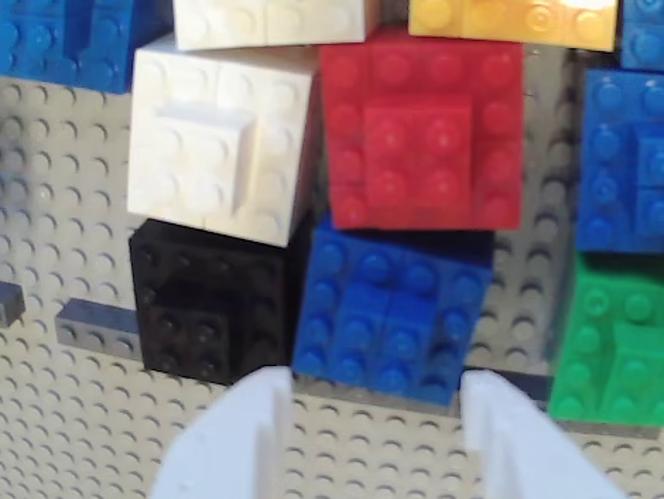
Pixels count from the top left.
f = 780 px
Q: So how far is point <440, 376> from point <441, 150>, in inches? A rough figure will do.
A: I'd say 2 in.
